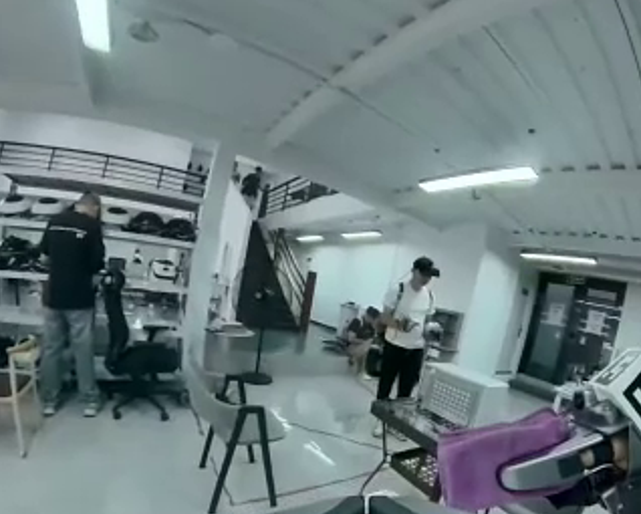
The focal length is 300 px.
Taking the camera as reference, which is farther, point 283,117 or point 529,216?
point 529,216

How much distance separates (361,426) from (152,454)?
6.606ft

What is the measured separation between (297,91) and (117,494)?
3.612 m

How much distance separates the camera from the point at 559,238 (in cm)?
467.6

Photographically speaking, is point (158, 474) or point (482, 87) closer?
point (158, 474)

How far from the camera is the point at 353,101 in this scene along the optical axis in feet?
10.104

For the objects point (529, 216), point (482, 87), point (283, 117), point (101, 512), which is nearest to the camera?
point (101, 512)

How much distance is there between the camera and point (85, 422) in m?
1.967

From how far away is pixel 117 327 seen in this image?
2.387 metres

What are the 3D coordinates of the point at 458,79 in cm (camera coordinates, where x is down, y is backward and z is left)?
(-151.3, -232.3, -105.0)

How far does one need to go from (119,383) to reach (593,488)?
343.3cm

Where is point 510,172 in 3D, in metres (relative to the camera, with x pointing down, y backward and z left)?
(-0.883, -2.588, -1.714)

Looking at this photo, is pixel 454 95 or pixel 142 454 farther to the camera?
pixel 454 95

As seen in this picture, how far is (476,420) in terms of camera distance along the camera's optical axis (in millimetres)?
1325

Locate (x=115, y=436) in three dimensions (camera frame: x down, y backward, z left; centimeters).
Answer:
(124.2, -186.8, 163.8)

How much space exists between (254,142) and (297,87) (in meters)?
1.286

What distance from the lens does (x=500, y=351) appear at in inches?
214.09

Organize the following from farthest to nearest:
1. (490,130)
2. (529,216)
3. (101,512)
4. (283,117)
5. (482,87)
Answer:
(529,216)
(283,117)
(490,130)
(482,87)
(101,512)

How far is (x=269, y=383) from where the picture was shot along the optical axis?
3.717 meters

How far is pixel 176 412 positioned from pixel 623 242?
659.8 centimetres

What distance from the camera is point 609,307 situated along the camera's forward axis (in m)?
4.315

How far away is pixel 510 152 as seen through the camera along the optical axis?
302.3 centimetres

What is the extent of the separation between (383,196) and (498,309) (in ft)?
10.314
